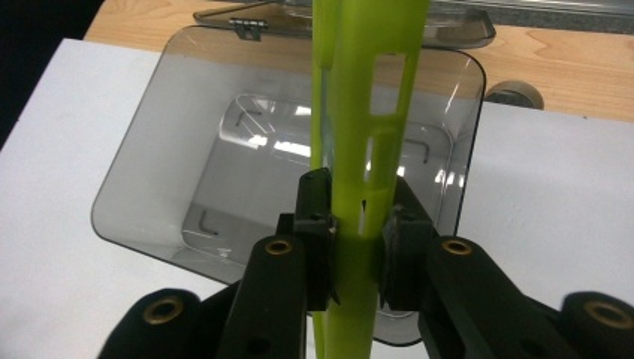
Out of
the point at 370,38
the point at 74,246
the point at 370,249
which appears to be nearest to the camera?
the point at 370,38

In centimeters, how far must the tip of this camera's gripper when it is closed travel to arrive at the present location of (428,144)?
19.4

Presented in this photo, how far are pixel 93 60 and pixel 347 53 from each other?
46.9 centimetres

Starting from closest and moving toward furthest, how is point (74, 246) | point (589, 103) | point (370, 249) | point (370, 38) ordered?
1. point (370, 38)
2. point (370, 249)
3. point (589, 103)
4. point (74, 246)

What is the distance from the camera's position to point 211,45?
0.268 m

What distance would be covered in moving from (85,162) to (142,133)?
176mm

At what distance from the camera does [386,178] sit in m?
0.076

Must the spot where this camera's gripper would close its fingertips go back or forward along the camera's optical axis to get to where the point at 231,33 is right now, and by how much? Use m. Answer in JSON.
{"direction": "forward", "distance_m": 0.135}

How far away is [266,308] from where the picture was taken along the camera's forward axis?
5.4cm

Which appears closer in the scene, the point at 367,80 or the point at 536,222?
the point at 367,80

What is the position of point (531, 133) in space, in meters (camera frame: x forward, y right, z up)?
(0.265, 0.177, 0.037)

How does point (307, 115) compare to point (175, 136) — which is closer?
point (175, 136)

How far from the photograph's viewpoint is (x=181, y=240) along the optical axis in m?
0.311

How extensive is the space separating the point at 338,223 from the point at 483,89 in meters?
0.146

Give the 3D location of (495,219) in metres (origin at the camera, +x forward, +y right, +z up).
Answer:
(0.253, 0.140, -0.031)

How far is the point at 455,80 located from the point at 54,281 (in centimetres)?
41.4

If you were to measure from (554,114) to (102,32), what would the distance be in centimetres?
54.3

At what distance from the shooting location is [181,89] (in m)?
0.275

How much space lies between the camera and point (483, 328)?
49 millimetres

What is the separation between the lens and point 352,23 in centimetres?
6.0

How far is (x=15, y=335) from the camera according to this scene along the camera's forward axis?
321 millimetres

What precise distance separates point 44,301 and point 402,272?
399 millimetres

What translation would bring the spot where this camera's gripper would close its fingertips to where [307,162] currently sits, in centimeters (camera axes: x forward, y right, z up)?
(19.0, -1.7, 2.2)

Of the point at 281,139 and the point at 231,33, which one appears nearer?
the point at 231,33

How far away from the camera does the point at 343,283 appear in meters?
0.088

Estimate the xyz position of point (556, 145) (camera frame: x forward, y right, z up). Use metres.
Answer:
(0.258, 0.193, 0.027)

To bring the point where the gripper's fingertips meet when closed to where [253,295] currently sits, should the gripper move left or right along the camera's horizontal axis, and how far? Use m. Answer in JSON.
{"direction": "left", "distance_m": 0.020}
